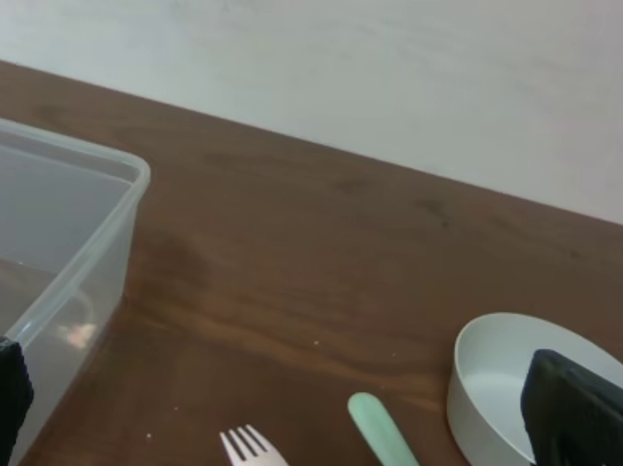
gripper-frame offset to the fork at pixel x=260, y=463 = left by 0 cm, down by 15 cm, forward by 11 cm
